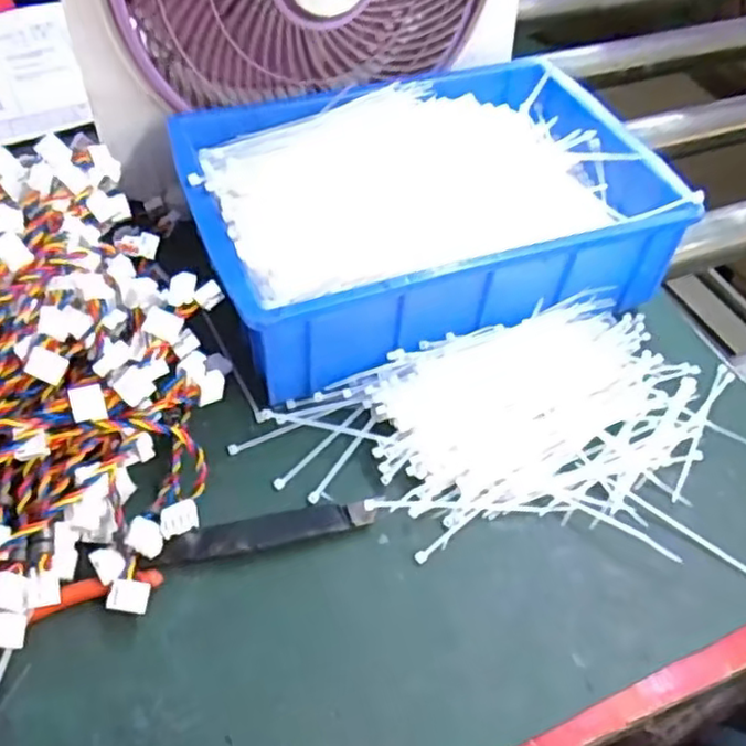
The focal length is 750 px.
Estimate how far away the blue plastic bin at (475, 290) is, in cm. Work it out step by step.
Edge pixels: (218, 280), (665, 162)
True span ≈ 31.4 cm
Apparent span = √((665 - 218)² + (280 - 162)²) = 462 px
Distance from the camera = focal length × true span / apparent span = 750 × 31.4 / 462 = 51.0 cm
